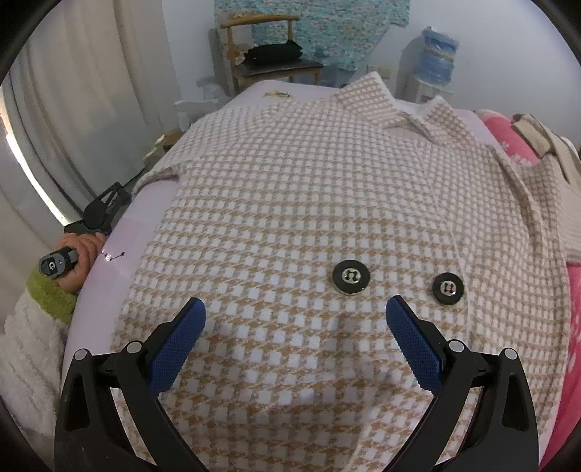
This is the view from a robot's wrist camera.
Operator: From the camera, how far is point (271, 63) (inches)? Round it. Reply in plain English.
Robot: About 31 inches.
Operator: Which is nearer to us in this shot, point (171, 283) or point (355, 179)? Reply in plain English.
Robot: Looks like point (171, 283).
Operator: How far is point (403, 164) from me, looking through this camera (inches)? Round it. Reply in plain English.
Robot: Somewhere near 9 inches.
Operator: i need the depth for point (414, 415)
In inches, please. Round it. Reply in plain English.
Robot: I'd estimate 4 inches.
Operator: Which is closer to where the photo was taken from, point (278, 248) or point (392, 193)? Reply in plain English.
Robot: I'd say point (278, 248).
